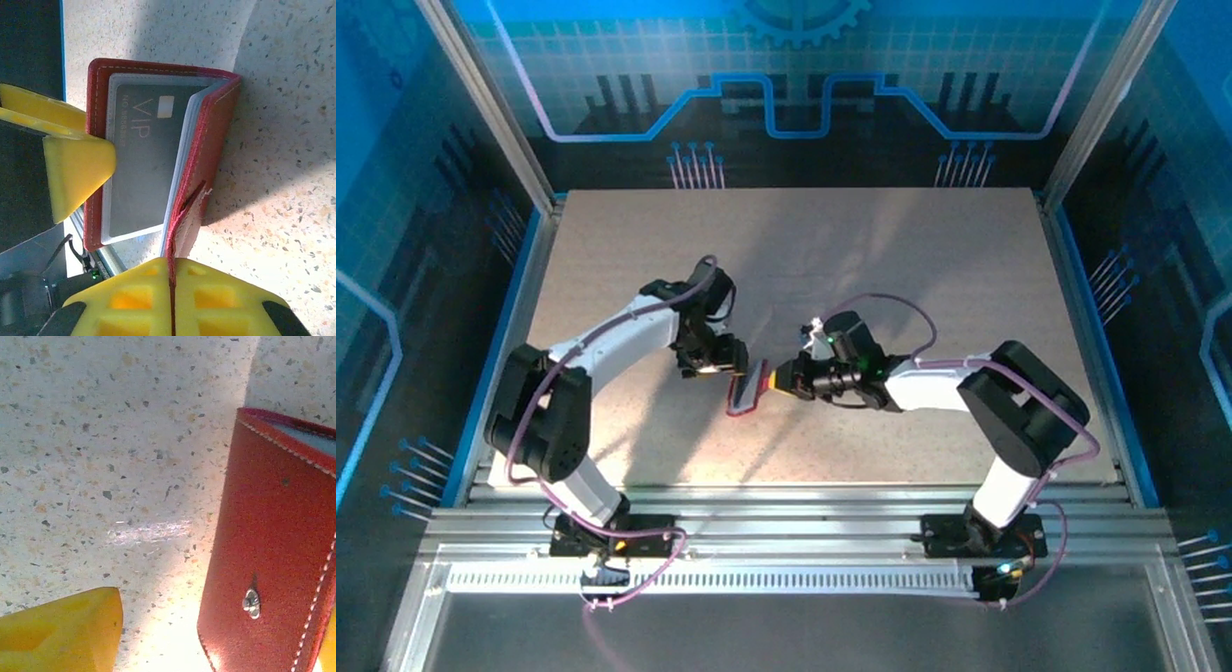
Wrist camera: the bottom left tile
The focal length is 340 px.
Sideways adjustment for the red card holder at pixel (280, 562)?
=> right: 0.7 inches
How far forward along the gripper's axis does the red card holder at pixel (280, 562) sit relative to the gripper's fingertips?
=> 0.4 inches
